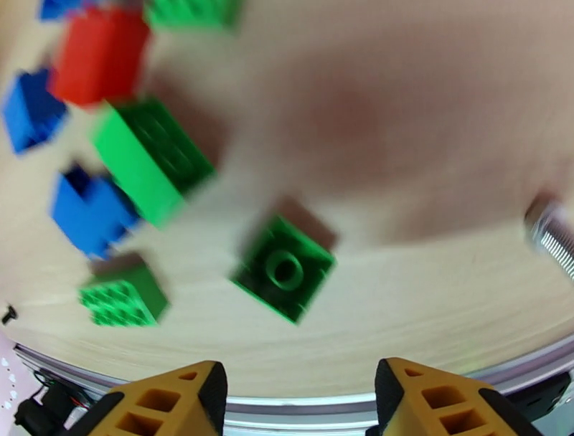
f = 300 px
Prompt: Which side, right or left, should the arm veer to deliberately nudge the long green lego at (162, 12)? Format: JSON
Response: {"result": "left"}

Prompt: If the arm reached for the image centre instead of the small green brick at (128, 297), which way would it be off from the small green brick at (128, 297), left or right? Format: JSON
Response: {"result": "right"}

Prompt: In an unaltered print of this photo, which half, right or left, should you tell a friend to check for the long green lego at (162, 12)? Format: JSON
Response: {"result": "left"}

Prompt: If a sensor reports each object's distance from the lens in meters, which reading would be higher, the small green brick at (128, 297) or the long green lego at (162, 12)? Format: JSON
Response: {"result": "the small green brick"}

